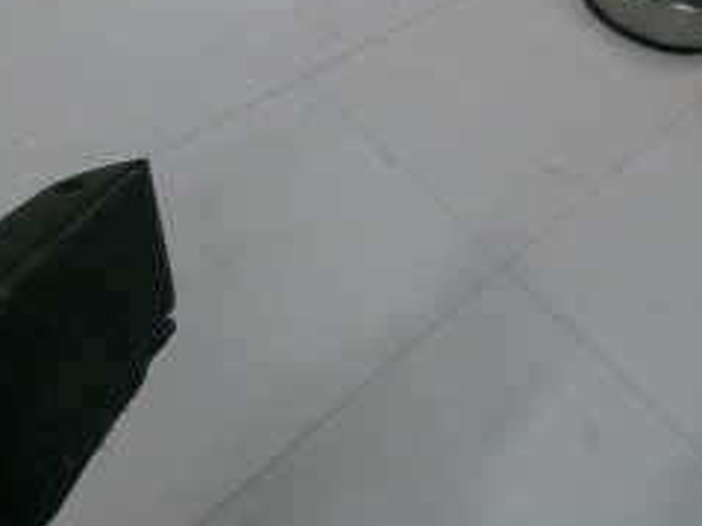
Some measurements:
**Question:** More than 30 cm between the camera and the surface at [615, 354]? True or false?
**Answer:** false

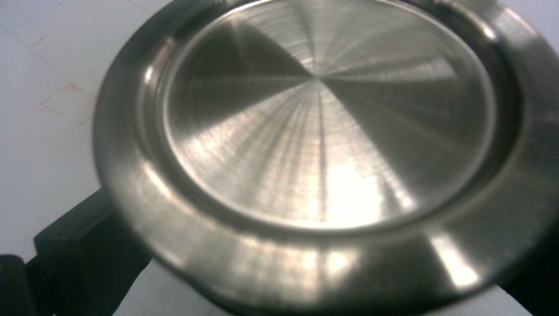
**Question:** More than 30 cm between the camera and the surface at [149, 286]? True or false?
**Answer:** false

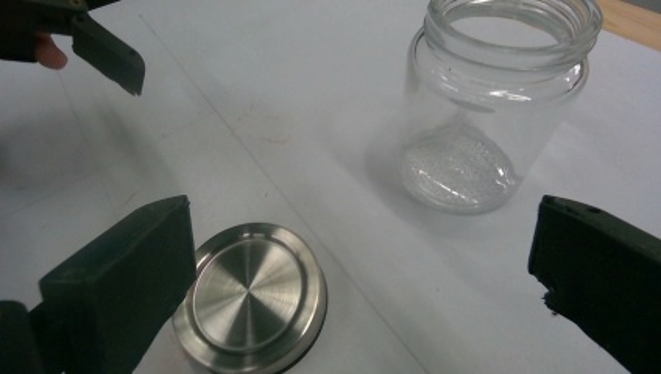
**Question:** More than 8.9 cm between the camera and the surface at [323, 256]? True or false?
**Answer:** true

